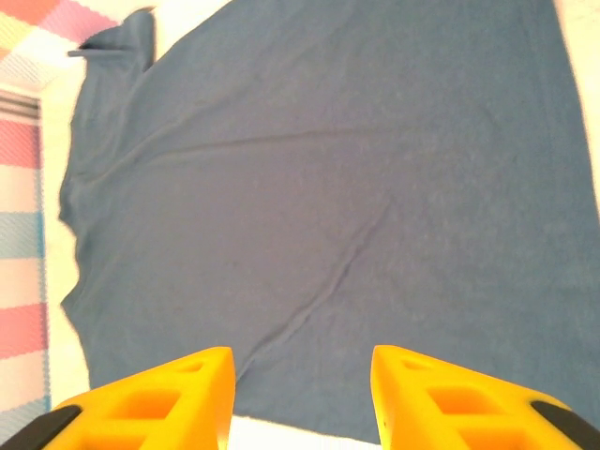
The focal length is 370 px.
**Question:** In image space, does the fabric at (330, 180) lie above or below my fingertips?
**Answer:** Above

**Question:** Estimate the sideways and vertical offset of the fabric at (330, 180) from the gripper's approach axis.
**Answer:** Right 1.1 inches, down 1.4 inches

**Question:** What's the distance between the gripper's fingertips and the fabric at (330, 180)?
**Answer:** Approximately 9.7 inches

